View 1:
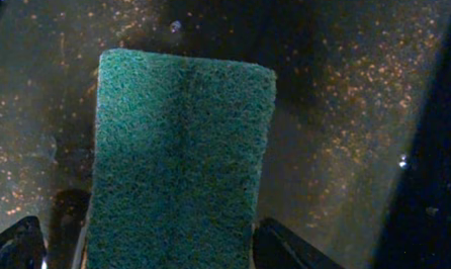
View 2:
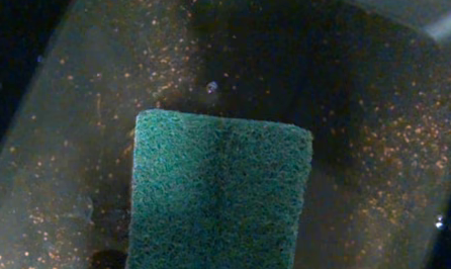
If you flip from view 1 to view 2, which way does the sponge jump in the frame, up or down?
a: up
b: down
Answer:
b
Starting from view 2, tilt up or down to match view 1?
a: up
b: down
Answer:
b
